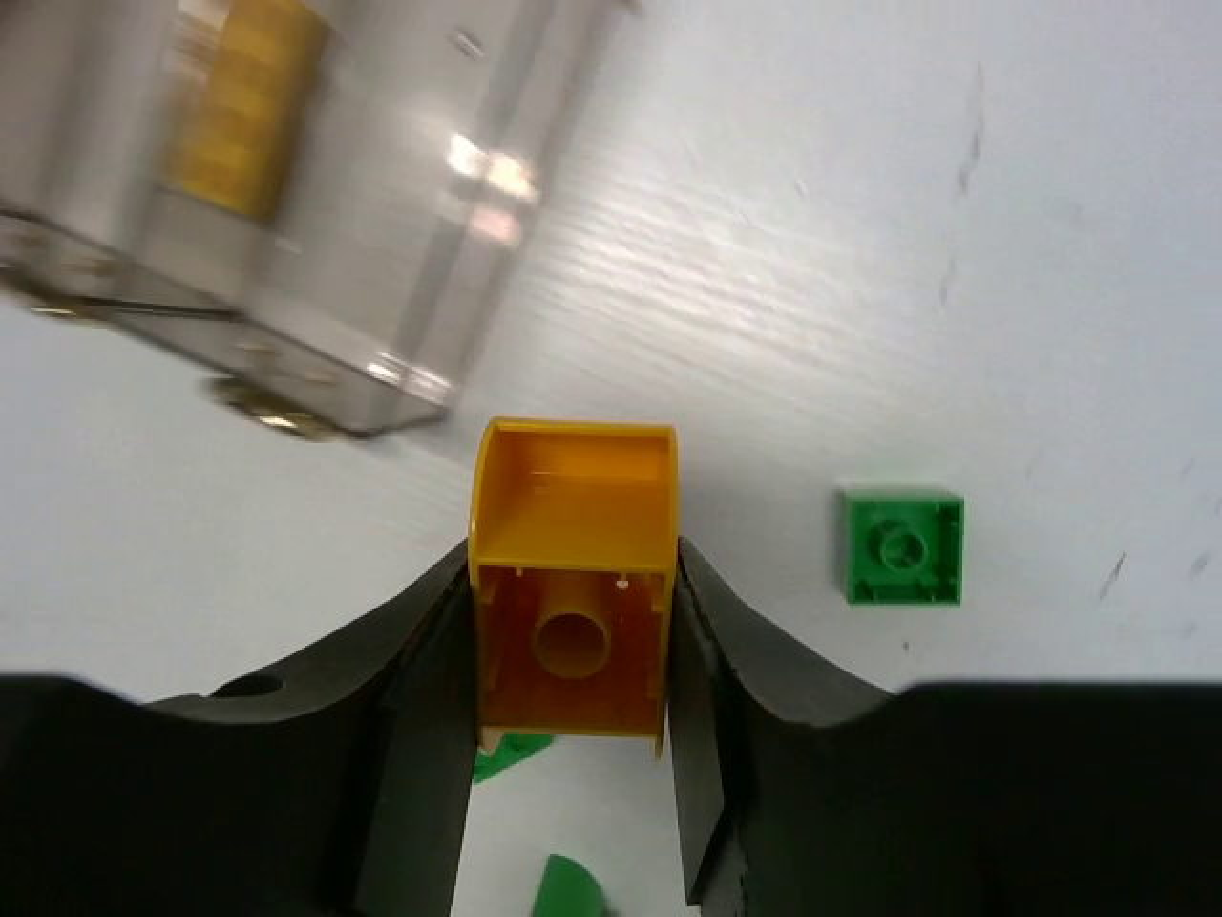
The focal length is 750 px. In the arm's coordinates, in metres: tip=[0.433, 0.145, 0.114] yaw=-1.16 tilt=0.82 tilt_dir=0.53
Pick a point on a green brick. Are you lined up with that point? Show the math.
Green brick: pixel (905, 533)
Where the gripper would land if it went straight down: (579, 553)
Gap right in the image ≈ 0.081 m
Gap up in the image ≈ -0.006 m (measured parallel to the ground, though from here the point appears above the landing spot)
Image right, in the arm's axes = (cos(yaw), sin(yaw)) = (cos(-1.16), sin(-1.16)) = (0.399, -0.917)
Image up, in the arm's axes = (-sin(yaw), cos(yaw)) = (0.917, 0.399)
Move = gap right · image right + gap up · image up = 0.081 · (0.399, -0.917) + (-0.006) · (0.917, 0.399) = (0.027, -0.077) m
Target = tip + move = (0.433, 0.145) + (0.027, -0.077) = (0.460, 0.068) m
Distance to move = √(0.027² + (-0.077)²) = 0.082 m
Lined up (within 0.02 m)? 0.082 ≥ 0.02, so no
